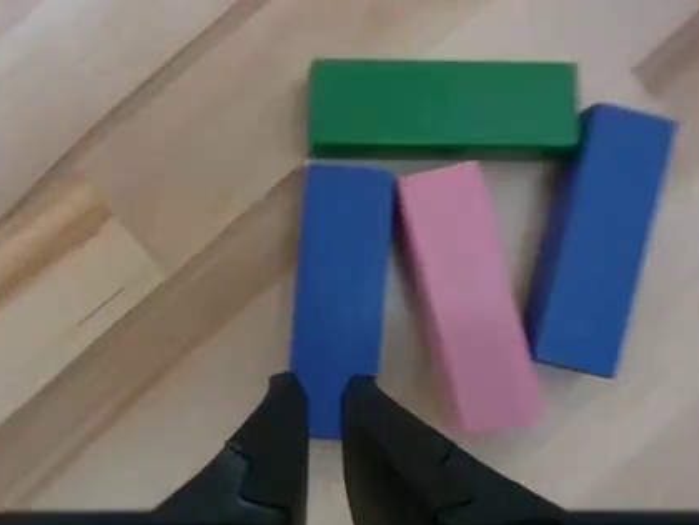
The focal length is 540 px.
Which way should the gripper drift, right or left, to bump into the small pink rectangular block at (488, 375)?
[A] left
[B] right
B
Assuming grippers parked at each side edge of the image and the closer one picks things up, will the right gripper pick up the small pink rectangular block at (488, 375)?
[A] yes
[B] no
A
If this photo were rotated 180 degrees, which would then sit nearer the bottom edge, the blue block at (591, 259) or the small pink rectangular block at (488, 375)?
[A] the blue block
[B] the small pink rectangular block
A
